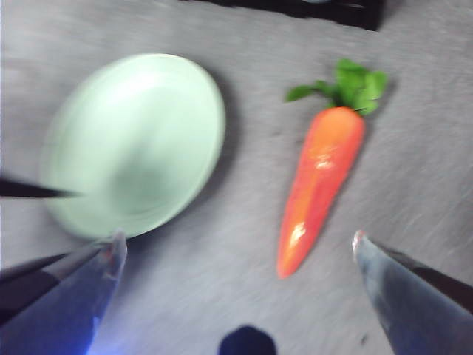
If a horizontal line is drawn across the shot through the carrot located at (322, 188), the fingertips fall below it.
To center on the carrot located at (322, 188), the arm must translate right.
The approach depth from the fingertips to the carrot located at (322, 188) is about 12.5 cm.
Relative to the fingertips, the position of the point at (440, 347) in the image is lower.
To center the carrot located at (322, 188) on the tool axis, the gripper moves 6.3 cm to the right and 3.1 cm down.
